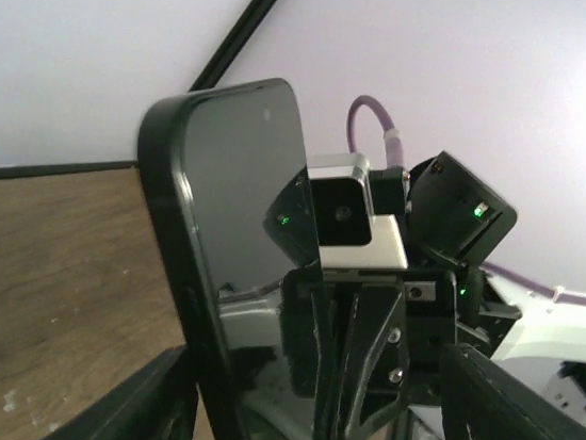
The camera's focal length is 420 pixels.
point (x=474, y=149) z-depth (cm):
73.4
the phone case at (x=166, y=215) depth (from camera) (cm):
7.0
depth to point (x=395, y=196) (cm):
20.0
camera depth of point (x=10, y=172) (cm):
64.8
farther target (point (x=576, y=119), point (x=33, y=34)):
point (x=576, y=119)
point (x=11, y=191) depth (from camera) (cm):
60.1
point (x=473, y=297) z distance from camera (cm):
29.0
